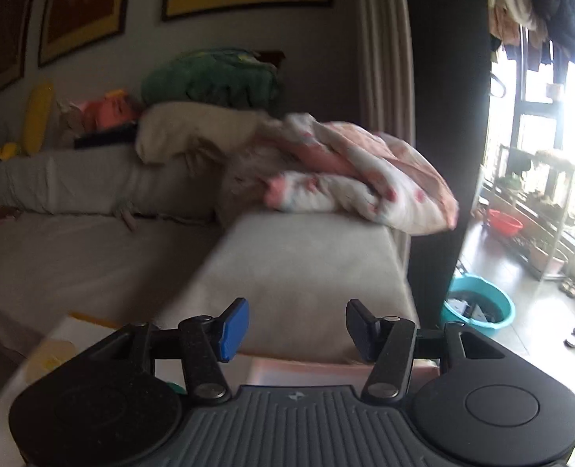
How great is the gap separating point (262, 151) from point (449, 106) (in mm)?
526

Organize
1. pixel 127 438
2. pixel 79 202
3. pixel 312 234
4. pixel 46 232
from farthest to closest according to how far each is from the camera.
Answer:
pixel 79 202 → pixel 46 232 → pixel 312 234 → pixel 127 438

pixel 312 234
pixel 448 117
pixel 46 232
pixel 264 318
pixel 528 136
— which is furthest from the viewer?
pixel 528 136

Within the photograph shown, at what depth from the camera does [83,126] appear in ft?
3.395

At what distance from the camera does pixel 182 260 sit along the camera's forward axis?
709mm

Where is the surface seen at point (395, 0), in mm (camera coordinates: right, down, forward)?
(260, -576, 514)

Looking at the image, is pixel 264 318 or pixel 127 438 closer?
pixel 127 438

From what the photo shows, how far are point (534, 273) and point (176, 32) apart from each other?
2470mm

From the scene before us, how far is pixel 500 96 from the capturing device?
98.4cm

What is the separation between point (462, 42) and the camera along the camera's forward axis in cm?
57.2

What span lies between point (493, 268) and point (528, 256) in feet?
1.181

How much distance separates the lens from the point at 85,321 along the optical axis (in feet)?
1.299

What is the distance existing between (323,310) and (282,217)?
0.596ft

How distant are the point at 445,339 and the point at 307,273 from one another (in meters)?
0.258

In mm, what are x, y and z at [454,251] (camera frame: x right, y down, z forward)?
(550, 59, 857)

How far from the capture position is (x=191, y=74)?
0.797 metres

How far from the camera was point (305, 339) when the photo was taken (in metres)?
0.337

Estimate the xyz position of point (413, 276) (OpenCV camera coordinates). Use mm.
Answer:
(417, 143, 903)

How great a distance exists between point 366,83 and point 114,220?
3.052 feet

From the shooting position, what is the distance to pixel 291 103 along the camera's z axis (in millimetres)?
1008

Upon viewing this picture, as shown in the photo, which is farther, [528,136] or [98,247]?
[528,136]

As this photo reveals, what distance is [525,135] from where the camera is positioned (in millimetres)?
1940

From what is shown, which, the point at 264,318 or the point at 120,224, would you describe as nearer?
the point at 264,318
